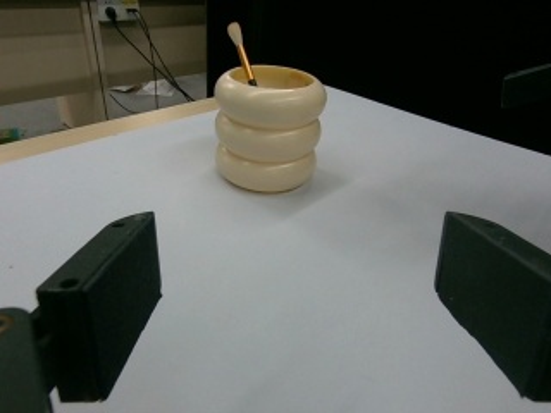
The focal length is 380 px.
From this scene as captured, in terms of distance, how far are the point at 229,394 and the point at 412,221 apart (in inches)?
9.06

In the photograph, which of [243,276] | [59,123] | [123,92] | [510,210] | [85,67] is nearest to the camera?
[243,276]

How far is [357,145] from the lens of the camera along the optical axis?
480 millimetres

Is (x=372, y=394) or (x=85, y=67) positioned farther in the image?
(x=85, y=67)

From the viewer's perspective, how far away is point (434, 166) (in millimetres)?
446

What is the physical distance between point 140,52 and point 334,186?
1.48 meters

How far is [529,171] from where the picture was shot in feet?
1.49

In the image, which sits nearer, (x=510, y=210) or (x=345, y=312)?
(x=345, y=312)

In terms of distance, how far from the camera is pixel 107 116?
5.512 ft

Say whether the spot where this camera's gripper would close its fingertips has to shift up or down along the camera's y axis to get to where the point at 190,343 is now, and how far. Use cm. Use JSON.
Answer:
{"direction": "down", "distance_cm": 7.1}

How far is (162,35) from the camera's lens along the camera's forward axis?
164.3 centimetres

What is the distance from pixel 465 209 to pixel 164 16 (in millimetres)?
1636

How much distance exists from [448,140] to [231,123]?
336 mm

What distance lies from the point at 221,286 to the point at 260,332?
4.6cm

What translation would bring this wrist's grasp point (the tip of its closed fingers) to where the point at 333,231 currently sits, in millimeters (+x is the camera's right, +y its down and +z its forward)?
(42, 14, 206)

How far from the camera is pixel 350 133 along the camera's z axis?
20.16 inches

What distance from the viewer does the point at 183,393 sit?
7.45 inches

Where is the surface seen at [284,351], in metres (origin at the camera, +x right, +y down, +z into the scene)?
(0.005, 0.085, 0.217)

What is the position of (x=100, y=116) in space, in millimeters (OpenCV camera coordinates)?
(-790, -409, 1669)

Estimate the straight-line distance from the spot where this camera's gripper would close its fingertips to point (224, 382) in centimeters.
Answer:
12.4

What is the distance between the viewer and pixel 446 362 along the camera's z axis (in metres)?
0.22

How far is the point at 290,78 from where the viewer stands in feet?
1.22

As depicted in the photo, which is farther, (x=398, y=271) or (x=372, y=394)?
(x=398, y=271)

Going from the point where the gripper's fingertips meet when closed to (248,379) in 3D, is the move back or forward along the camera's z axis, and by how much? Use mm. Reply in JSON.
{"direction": "forward", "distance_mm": 86}

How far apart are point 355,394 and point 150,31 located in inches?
68.64

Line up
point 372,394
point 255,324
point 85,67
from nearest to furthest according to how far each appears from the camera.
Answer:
point 372,394 < point 255,324 < point 85,67

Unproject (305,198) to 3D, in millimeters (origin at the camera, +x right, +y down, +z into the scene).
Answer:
(29, -7, 360)
